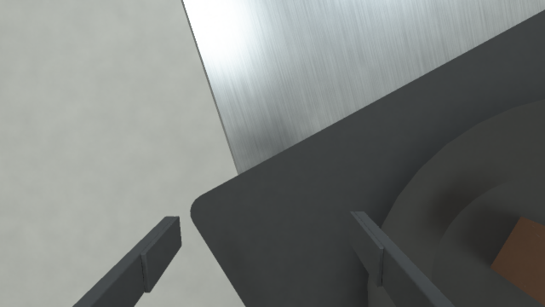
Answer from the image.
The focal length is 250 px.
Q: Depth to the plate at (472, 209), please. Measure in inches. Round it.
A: I'd say 7 in.
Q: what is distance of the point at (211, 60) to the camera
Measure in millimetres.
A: 177 mm or so.
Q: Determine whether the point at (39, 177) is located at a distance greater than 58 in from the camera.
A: nope
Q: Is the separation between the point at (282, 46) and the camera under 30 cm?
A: yep
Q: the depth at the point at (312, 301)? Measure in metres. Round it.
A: Looks like 0.20 m.
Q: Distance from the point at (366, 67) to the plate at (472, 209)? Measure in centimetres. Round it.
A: Approximately 13 cm.
